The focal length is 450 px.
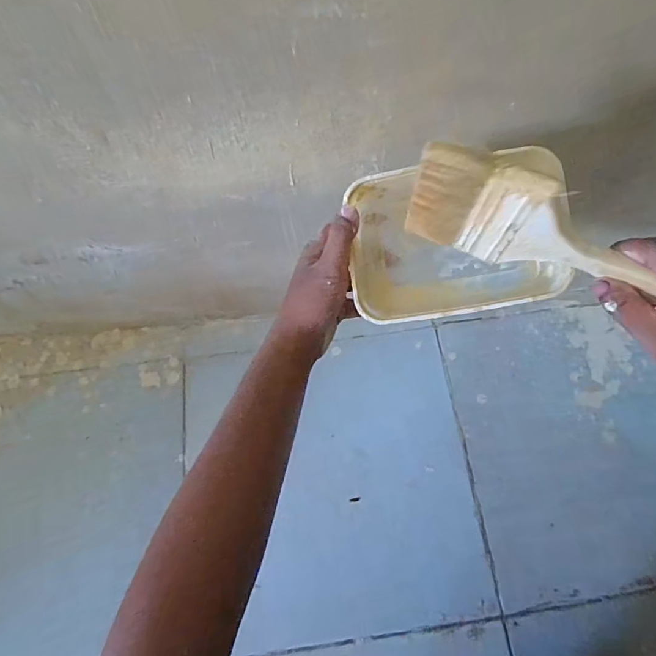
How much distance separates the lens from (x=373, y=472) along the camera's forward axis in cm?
64.1

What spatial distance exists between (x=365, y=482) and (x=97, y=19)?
1.879ft

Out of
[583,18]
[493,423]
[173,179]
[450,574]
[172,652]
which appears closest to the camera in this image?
[172,652]

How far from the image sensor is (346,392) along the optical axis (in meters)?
0.670

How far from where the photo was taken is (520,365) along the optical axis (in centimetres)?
67.9

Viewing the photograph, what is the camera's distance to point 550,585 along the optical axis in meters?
0.582

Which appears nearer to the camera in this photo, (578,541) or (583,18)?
(583,18)

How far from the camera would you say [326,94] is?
1.126ft

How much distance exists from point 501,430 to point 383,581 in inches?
10.41

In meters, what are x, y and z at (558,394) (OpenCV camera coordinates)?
(0.345, 0.099, 0.666)

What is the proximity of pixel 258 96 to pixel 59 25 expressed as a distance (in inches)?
4.99

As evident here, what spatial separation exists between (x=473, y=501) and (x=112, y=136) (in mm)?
597

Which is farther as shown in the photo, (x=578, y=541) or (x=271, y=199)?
(x=578, y=541)

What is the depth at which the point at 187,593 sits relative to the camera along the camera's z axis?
285 millimetres

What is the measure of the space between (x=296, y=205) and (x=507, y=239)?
23.1cm

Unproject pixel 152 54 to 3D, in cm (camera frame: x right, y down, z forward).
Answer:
(-11.6, -18.2, 30.4)

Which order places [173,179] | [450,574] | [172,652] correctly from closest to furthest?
1. [172,652]
2. [173,179]
3. [450,574]

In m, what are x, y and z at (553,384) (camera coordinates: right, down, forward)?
(0.340, 0.085, 0.670)

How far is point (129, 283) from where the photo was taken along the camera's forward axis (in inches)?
23.16

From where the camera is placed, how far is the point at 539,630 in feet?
1.848

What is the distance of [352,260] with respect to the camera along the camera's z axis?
36.1cm

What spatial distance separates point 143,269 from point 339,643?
1.707 ft

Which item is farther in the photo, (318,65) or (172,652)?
(318,65)
